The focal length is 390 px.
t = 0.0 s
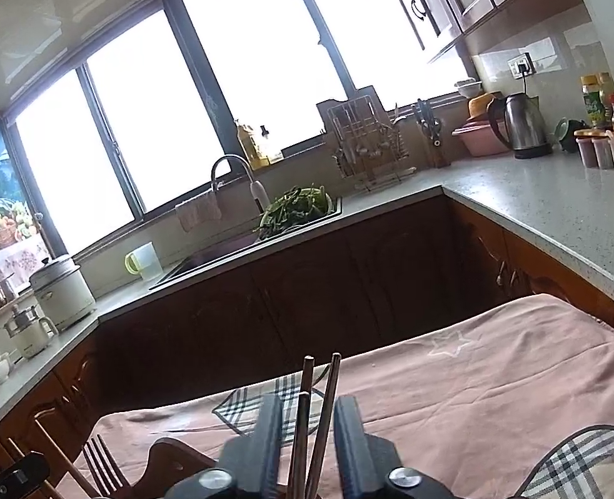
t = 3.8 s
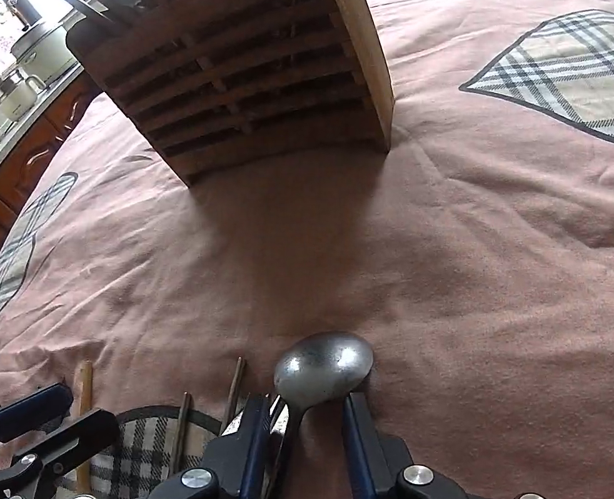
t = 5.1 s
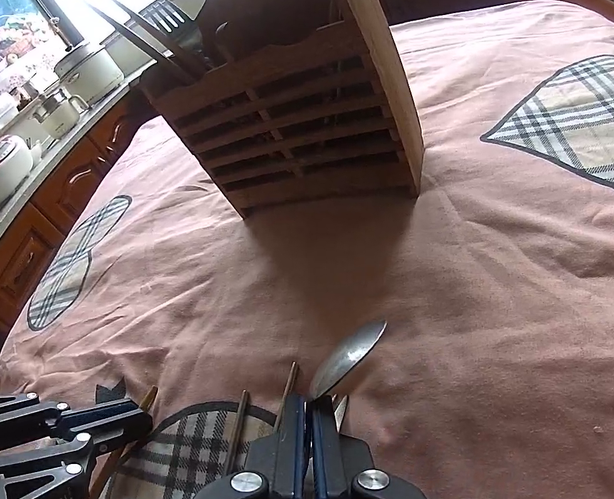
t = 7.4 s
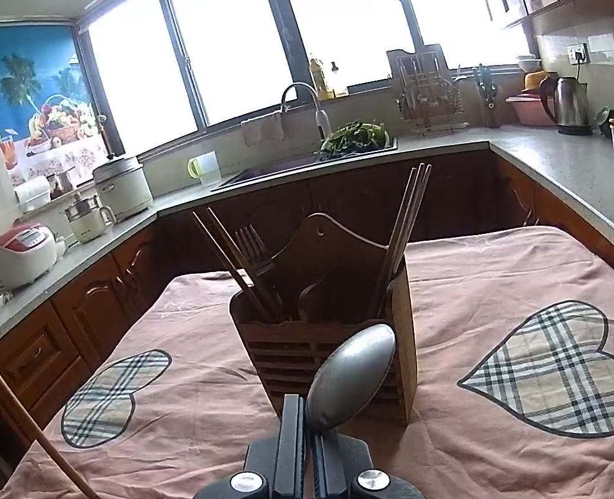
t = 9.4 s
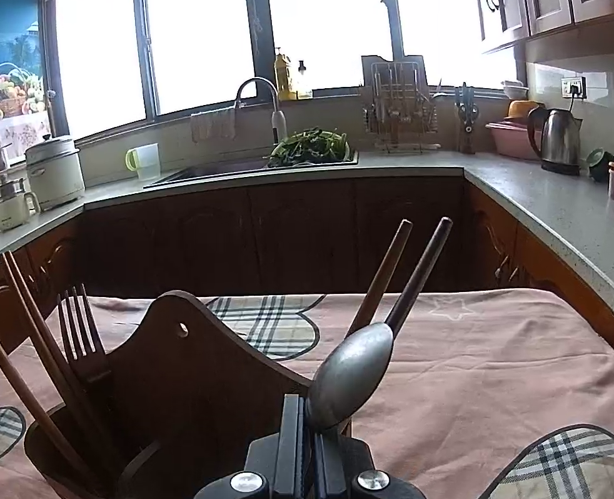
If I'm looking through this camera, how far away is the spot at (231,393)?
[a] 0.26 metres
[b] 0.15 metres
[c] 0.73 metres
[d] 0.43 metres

[b] 0.15 metres

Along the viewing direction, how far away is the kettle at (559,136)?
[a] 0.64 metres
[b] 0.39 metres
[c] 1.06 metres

[c] 1.06 metres

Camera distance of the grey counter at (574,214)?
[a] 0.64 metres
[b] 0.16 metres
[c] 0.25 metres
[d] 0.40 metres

[a] 0.64 metres

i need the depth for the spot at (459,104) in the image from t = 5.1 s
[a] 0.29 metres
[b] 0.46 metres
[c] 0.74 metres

[a] 0.29 metres

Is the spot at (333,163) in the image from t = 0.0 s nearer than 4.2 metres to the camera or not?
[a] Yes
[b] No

[a] Yes

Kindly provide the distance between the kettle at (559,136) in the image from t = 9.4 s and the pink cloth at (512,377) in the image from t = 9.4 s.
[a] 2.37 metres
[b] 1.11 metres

[b] 1.11 metres

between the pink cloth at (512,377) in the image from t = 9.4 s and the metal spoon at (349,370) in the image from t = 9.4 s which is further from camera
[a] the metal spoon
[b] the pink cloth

[b] the pink cloth

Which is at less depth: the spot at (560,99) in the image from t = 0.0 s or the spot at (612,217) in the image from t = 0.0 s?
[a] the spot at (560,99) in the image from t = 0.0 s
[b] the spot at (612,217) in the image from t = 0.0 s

[b] the spot at (612,217) in the image from t = 0.0 s

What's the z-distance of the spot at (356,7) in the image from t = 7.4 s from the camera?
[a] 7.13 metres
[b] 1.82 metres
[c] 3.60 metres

[b] 1.82 metres

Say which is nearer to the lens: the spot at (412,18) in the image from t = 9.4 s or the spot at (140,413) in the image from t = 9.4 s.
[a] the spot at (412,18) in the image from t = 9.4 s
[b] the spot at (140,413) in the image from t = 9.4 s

[b] the spot at (140,413) in the image from t = 9.4 s

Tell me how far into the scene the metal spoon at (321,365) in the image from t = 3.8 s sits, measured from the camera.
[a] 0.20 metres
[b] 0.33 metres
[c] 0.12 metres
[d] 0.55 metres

[c] 0.12 metres

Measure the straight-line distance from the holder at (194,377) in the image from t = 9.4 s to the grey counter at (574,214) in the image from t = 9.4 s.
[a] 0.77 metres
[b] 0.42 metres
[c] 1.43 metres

[a] 0.77 metres

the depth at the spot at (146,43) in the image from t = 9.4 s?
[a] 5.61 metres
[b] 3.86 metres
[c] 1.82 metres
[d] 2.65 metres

[c] 1.82 metres

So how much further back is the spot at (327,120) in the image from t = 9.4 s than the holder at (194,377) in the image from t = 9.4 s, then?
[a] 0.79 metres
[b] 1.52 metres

[b] 1.52 metres

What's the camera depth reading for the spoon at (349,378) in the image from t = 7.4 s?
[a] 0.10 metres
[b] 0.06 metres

[a] 0.10 metres

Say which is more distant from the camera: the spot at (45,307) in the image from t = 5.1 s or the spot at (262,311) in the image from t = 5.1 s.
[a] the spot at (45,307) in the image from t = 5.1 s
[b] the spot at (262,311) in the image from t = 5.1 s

[a] the spot at (45,307) in the image from t = 5.1 s

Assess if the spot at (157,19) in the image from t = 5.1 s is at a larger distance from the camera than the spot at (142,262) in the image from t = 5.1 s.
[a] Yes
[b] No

[b] No

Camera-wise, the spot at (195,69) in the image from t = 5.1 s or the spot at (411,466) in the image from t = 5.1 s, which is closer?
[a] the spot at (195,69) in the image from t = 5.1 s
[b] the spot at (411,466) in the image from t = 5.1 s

[b] the spot at (411,466) in the image from t = 5.1 s

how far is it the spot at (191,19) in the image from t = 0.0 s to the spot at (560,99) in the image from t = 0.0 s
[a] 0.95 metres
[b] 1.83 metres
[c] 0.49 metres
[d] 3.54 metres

[b] 1.83 metres

